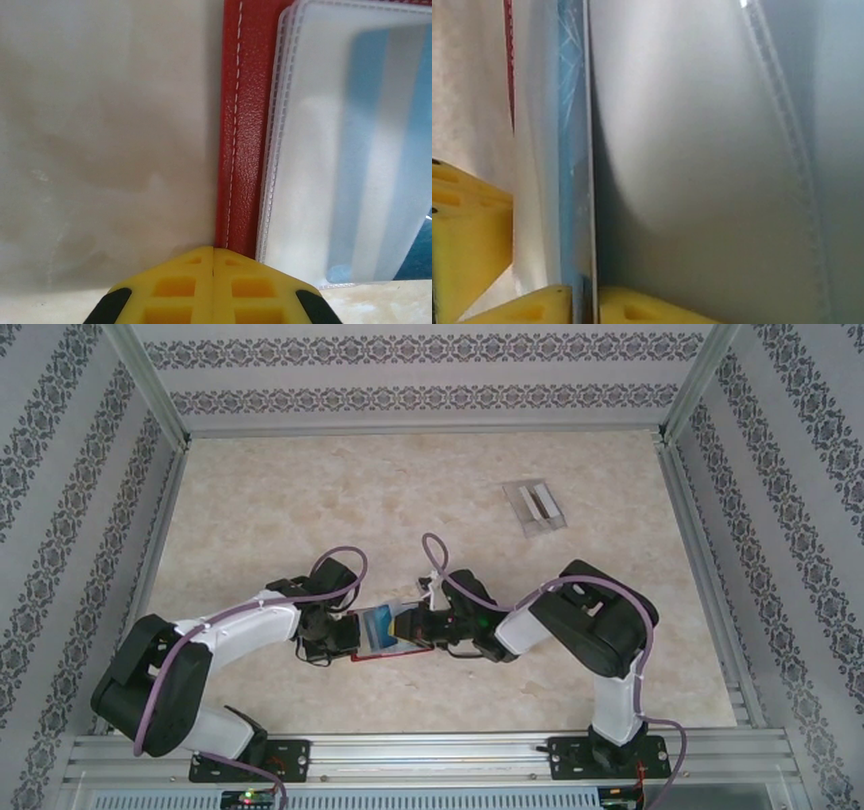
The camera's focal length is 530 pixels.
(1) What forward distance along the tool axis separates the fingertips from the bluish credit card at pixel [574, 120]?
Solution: 3.0 cm
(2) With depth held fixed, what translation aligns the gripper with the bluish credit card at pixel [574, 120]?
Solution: left 0.2 cm; up 2.3 cm
